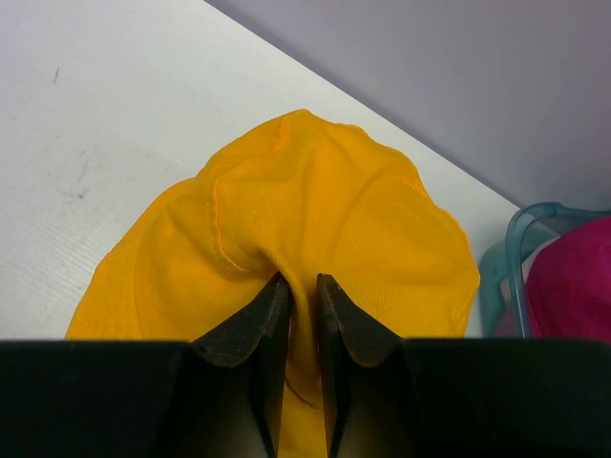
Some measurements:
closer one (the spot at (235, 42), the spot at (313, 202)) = The spot at (313, 202)
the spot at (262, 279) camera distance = 15.4 centimetres
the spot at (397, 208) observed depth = 17.7 centimetres
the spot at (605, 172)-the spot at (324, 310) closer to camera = The spot at (324, 310)
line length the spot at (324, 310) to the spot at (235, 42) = 43.7 centimetres
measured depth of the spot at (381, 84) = 45.6 centimetres
